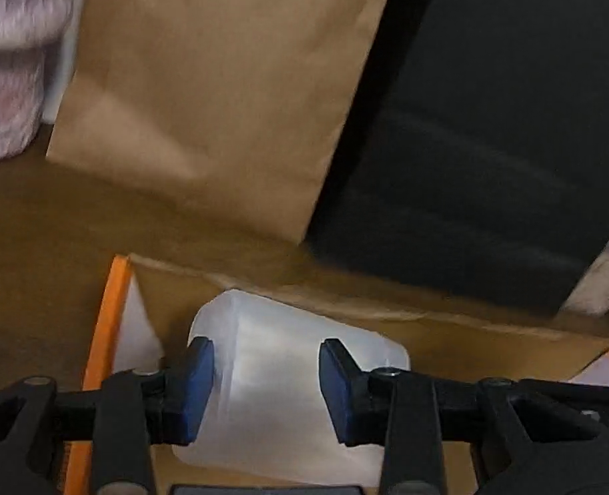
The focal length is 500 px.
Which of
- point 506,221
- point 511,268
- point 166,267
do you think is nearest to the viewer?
point 166,267

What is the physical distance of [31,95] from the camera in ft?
1.037

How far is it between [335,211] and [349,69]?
10.0 cm

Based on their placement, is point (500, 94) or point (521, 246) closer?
point (500, 94)

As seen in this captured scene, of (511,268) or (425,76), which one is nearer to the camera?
(425,76)

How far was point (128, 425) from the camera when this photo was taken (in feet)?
0.254

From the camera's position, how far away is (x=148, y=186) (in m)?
0.355

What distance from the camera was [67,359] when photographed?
0.229 meters

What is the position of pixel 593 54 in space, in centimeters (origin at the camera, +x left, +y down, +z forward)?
(-20.8, -13.3, 29.1)

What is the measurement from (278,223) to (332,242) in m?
0.043

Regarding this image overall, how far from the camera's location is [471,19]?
27.7 cm

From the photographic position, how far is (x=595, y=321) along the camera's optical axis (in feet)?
1.552

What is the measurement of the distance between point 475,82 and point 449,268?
6.06 inches

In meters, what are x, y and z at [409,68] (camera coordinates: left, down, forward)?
(-0.067, -0.112, 0.296)

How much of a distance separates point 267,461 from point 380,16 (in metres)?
0.281

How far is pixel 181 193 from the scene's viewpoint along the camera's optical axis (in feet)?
1.176

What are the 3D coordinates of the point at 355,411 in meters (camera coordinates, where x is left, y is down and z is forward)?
(-0.011, 0.035, 0.103)

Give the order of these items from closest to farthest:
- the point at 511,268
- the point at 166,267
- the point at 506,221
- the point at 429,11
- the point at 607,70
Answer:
the point at 166,267, the point at 429,11, the point at 607,70, the point at 506,221, the point at 511,268

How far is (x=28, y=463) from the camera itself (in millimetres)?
63

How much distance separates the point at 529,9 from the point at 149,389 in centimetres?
31.1

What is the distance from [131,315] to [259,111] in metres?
0.185

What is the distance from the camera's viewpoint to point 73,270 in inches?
10.85

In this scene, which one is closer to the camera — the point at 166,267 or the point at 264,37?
the point at 166,267
